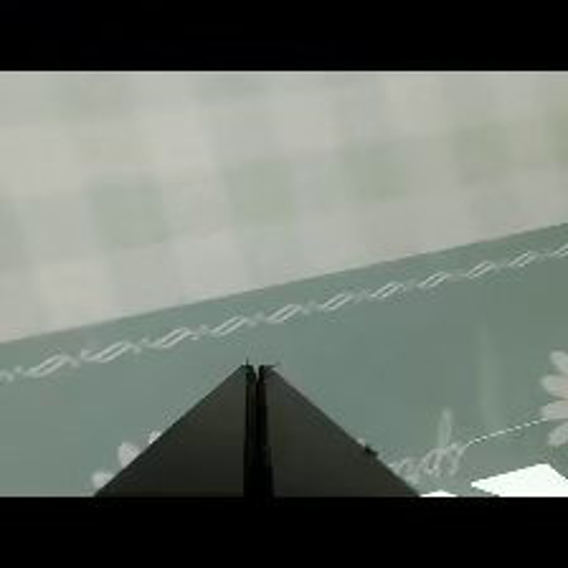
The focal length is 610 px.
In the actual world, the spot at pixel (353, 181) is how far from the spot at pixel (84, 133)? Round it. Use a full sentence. The vector from the spot at pixel (353, 181) to the spot at pixel (84, 133) has a length of 6 in.
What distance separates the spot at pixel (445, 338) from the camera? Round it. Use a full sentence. From the viewpoint of this photo, the spot at pixel (445, 338) is 16 in away.
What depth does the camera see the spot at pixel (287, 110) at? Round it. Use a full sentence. In camera coordinates, the spot at pixel (287, 110) has a depth of 15 in.
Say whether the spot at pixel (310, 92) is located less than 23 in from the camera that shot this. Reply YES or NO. YES
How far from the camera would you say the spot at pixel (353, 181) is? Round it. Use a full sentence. The distance between the lens and the spot at pixel (353, 181) is 15 in.
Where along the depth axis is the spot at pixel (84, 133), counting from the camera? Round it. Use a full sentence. Along the camera's viewing axis, the spot at pixel (84, 133) is 13 in out.
